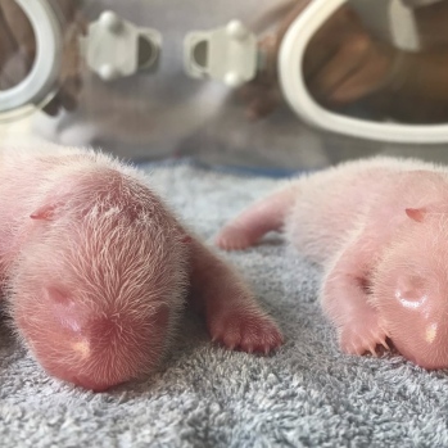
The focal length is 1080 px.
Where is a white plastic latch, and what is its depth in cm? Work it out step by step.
Location: (120, 46)
Opposite edges: (80, 43), (159, 51)
Apparent size = √((159 − 80)² + (51 − 43)²) = 79 px
True size ≈ 4.9 cm
Distance from the camera = focal length × true size / apparent size = 1080 × 4.9 / 79 = 67.0 cm
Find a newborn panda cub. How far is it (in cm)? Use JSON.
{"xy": [44, 272], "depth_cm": 36.3}
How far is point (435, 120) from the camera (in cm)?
68.8
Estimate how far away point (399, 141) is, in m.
0.677
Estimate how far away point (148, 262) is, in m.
0.367
